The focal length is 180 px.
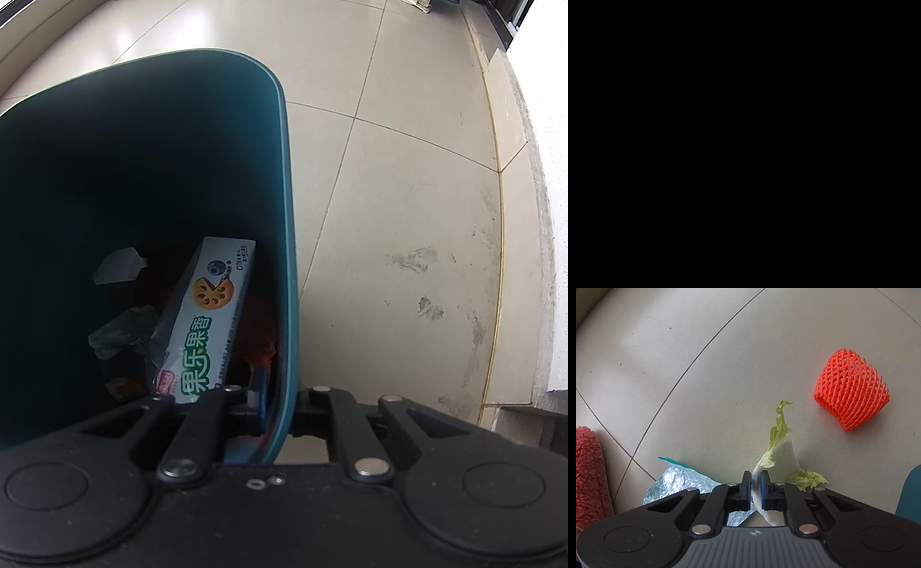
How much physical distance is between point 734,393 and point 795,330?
14.0 cm

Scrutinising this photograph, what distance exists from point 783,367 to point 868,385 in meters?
0.12

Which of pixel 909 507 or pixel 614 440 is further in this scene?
pixel 614 440

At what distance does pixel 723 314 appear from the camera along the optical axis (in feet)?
0.86

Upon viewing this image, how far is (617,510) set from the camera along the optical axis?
23.4 centimetres

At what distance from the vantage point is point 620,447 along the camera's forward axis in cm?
24.5

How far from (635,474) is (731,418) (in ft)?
0.57

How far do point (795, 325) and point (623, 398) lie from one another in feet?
1.01

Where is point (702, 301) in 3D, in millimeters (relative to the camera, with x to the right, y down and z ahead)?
(-89, -227, 267)

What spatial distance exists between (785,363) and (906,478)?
11.13 inches

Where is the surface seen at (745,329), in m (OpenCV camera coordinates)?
(-0.007, -0.154, 0.257)

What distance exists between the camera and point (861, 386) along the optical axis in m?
0.19

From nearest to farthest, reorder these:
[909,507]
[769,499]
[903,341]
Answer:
1. [769,499]
2. [909,507]
3. [903,341]

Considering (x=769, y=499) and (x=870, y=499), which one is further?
(x=870, y=499)

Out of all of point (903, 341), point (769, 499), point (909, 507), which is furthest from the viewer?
point (903, 341)

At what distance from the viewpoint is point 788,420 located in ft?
0.79

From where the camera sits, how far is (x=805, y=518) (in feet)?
0.21

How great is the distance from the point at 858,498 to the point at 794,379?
0.660 ft

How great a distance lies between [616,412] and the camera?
0.828 feet

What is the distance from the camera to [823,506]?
0.239ft

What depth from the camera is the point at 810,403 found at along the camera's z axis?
24.1 centimetres

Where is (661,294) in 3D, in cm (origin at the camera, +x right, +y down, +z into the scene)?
(-19.0, -28.0, 27.7)

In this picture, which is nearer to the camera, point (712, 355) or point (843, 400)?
point (843, 400)
